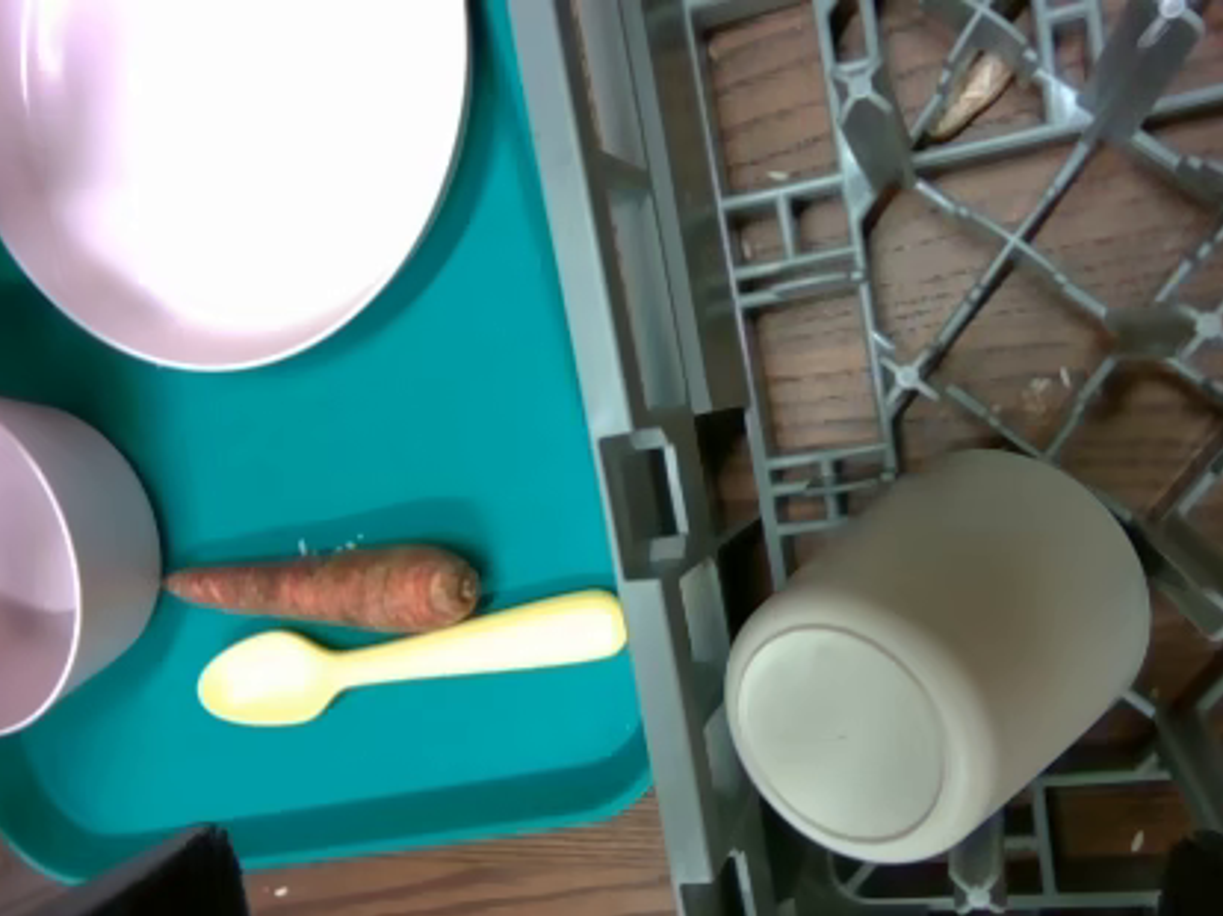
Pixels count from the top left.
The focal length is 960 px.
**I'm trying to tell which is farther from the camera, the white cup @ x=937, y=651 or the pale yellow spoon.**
pale yellow spoon

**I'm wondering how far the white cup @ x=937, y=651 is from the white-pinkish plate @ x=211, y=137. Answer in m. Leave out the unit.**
0.284

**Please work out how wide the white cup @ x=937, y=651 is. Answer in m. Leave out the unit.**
0.057

